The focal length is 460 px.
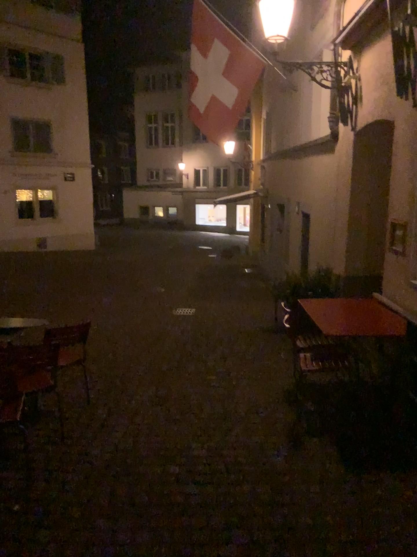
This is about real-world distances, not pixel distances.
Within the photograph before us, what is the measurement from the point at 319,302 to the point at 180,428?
6.19 feet

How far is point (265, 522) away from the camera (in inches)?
93.4

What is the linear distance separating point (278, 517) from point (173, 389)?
2028 mm

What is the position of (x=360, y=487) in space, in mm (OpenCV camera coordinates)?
(882, 1238, 2664)

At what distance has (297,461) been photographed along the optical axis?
2963mm

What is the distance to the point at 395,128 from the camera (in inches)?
171

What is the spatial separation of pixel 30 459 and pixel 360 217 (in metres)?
3.80

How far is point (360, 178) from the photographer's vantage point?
4.83 metres

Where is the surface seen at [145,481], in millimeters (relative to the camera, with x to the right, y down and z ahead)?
(-375, 1256, 2787)

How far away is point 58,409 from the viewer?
384cm

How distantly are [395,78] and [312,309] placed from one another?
7.01ft

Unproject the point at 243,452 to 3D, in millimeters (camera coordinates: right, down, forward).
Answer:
(239, 1204, 3092)

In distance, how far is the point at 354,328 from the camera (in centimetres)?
384

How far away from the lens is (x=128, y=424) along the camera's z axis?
3568mm

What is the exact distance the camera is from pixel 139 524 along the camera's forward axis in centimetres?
237

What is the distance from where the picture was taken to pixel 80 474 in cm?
287

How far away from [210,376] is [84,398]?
1246 mm
